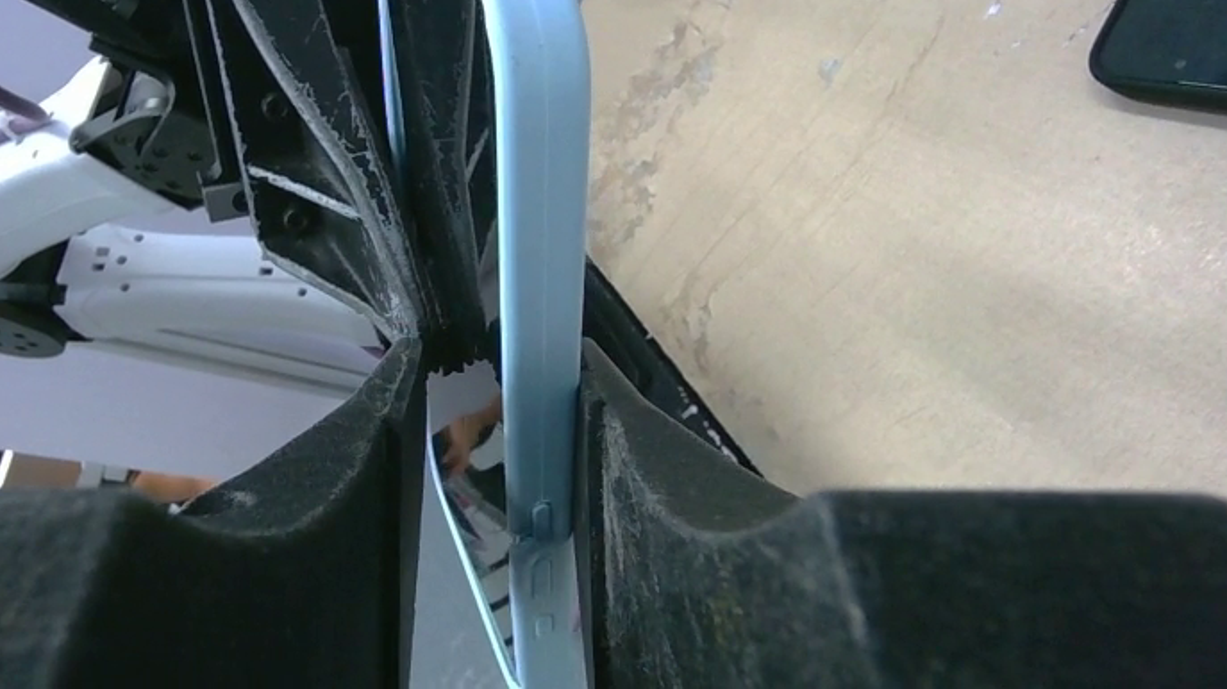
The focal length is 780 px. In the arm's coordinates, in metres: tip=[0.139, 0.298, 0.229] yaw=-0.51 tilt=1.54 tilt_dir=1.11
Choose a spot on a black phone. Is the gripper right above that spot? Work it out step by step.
Black phone: at (1168, 59)
Spot straight below the gripper: (1132, 519)
Error right in the picture ~ 0.074 m
Error up in the picture ~ 0.123 m
Picture right, in the arm's axes = (cos(yaw), sin(yaw)) = (cos(-0.51), sin(-0.51)) = (0.873, -0.488)
Picture up, in the arm's axes = (-sin(yaw), cos(yaw)) = (0.488, 0.873)
Move = error right * picture right + error up * picture up = 0.074 * (0.873, -0.488) + 0.123 * (0.488, 0.873) = (0.125, 0.071) m
Goal = tip + move = (0.139, 0.298) + (0.125, 0.071) = (0.264, 0.369) m
Distance to move = sqrt(0.125**2 + 0.071**2) = 0.144 m
Lined up (within 0.02 m)? 0.144 >= 0.02, so no
